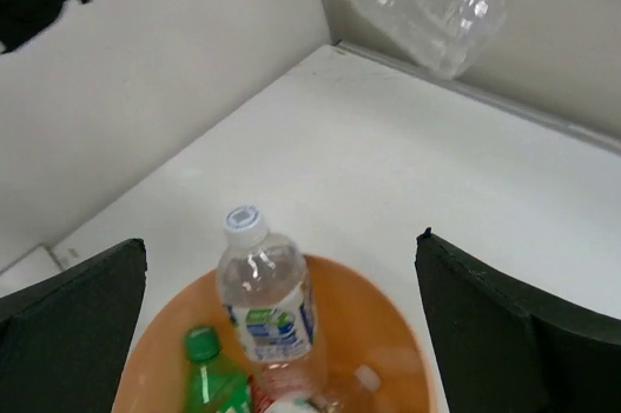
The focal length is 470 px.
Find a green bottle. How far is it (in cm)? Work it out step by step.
Pixel: (219, 405)
Opposite edges: (186, 400), (250, 392)
Span in pixels = √((250 − 186)² + (400 − 392)²) = 64 px
True span ≈ 5.8 cm
Depth = focal length × true span ÷ span in pixels = 470 × 5.8 ÷ 64 = 42.6 cm
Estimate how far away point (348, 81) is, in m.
0.929
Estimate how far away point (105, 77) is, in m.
0.764
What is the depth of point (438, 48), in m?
0.351
